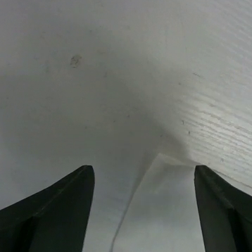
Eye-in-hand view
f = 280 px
how much left or right till im lined up with the shirt at (159, 249)
[cm]

Right: 0.9 cm

